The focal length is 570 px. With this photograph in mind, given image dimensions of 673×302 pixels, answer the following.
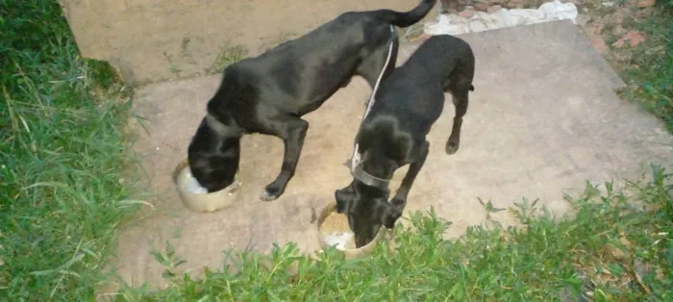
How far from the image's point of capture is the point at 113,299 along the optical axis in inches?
117

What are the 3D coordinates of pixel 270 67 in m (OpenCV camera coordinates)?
(-0.37, -0.46, 3.19)

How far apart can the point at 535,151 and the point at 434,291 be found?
1.33m

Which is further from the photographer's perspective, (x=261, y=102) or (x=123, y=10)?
(x=123, y=10)

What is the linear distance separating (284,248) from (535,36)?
283 centimetres

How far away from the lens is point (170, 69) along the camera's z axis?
170 inches

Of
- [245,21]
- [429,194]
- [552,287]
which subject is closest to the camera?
[552,287]

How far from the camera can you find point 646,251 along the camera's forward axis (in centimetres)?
305

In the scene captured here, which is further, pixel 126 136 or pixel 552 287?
pixel 126 136

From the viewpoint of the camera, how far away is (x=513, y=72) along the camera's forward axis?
4.24 meters

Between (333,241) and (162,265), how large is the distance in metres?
0.94

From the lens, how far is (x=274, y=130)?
3260 mm

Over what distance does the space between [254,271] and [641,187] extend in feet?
7.65

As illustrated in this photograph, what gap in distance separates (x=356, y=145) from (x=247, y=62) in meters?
0.78

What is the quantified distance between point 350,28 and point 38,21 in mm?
2762

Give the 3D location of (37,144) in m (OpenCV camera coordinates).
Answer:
(-1.89, -0.04, 3.60)

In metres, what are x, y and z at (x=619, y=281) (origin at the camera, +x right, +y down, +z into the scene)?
(1.51, 0.69, 3.04)

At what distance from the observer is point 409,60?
3375 mm

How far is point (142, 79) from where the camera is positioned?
4.31 metres

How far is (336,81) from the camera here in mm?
3371

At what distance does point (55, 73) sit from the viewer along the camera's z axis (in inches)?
161

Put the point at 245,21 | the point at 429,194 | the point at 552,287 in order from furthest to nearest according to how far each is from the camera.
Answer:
the point at 245,21, the point at 429,194, the point at 552,287
